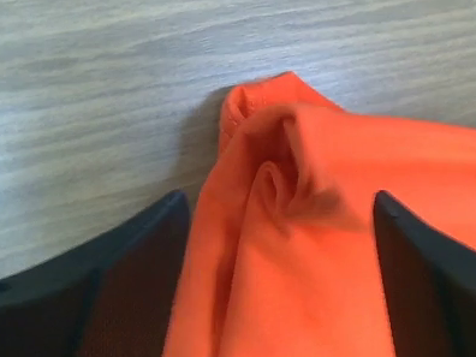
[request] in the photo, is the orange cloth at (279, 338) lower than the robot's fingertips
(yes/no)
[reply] Yes.
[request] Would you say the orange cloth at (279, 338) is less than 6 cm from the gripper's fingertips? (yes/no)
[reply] No.
